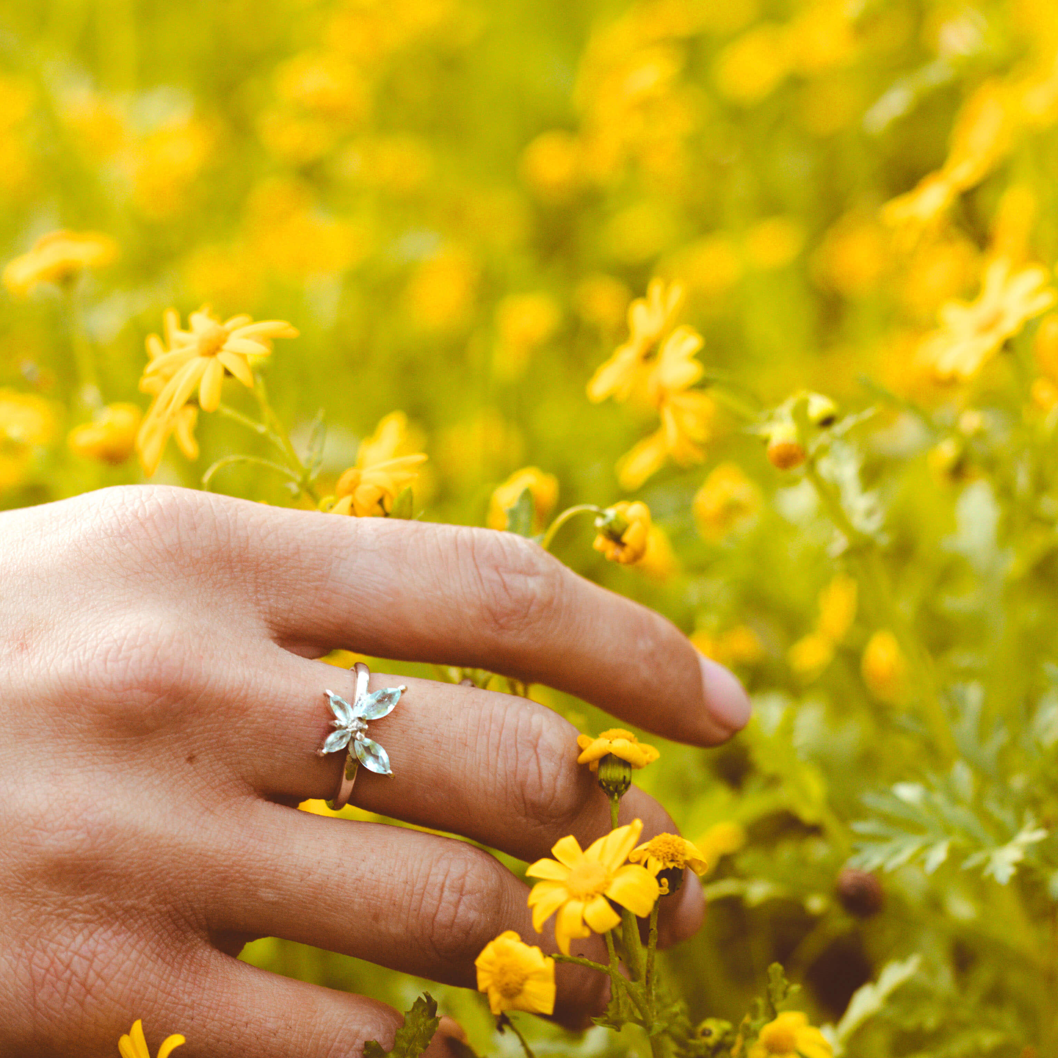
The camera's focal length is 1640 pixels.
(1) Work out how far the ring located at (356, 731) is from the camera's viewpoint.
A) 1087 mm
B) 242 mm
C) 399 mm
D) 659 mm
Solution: B)
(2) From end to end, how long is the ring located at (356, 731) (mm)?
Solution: 21 mm.
